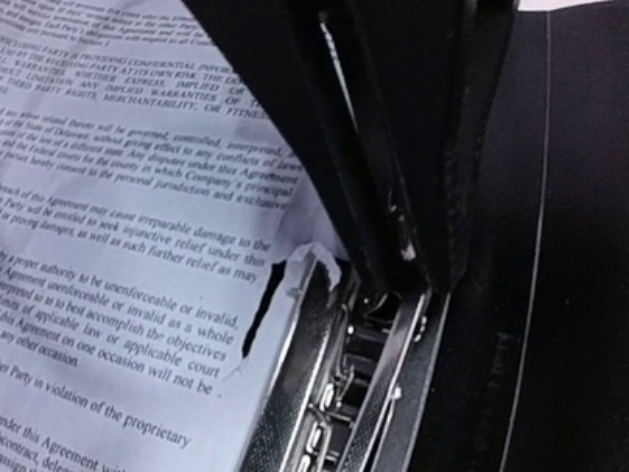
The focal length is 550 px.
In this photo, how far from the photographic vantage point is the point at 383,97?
88 millimetres

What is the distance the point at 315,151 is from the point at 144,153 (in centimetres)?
7.7

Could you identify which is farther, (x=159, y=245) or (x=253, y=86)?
(x=159, y=245)

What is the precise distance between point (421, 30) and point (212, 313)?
8.2 cm

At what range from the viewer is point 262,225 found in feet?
0.457

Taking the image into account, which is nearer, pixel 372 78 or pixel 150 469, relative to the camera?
pixel 372 78

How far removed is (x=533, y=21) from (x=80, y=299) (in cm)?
17.5

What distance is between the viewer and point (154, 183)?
152 mm

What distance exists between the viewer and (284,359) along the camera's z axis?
0.120 meters

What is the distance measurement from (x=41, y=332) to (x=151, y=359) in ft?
0.113

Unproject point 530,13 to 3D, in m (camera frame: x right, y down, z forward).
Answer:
(0.079, -0.083, 0.179)

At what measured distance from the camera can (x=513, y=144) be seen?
0.148m

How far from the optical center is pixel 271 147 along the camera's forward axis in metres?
0.152

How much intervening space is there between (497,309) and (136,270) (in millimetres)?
92

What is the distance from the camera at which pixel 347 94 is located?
0.102m

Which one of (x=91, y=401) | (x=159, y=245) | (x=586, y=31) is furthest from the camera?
(x=586, y=31)

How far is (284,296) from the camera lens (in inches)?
5.04

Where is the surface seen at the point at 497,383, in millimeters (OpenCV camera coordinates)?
(41, 32, 113)

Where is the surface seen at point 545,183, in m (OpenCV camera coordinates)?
(0.063, -0.015, 0.139)

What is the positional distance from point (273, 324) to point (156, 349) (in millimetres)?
30

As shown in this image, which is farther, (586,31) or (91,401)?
(586,31)

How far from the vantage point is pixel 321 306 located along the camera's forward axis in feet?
0.413

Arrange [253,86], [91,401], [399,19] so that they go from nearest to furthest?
[399,19], [253,86], [91,401]
